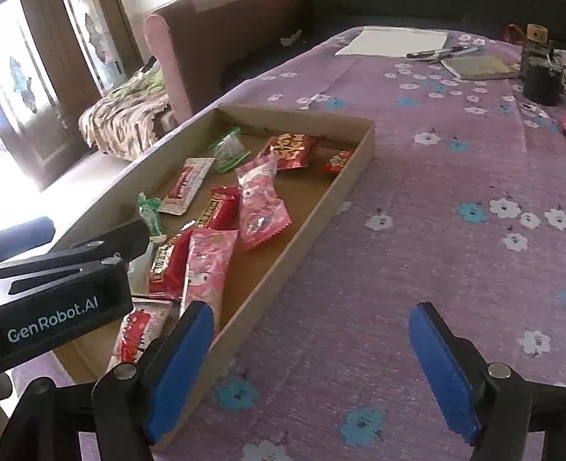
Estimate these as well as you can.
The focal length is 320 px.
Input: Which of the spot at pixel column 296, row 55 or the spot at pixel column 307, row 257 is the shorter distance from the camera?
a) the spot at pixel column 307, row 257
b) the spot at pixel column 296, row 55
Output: a
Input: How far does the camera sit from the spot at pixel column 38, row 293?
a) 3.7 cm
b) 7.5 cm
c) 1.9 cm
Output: b
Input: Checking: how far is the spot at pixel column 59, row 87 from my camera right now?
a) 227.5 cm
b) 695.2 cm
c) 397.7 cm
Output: a
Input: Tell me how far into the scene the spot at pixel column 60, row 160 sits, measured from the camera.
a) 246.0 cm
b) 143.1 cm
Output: a
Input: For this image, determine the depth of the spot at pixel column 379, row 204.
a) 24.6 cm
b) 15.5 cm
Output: a
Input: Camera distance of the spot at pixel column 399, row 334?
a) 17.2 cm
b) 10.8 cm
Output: a
